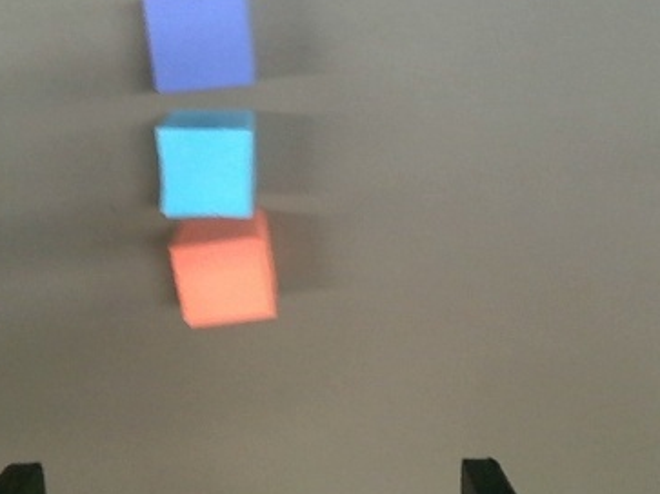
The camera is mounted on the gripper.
Width of the sky-blue block at 206,144 greater than 1.3 inches? Return a boolean.
true
Looking at this photo, what's the depth of the sky-blue block at 206,144 in inches?
The picture puts the sky-blue block at 206,144 at a depth of 18.3 inches.
What depth does the camera see the orange block at 220,256 at in inches?
The distance between the camera and the orange block at 220,256 comes out to 19.0 inches.
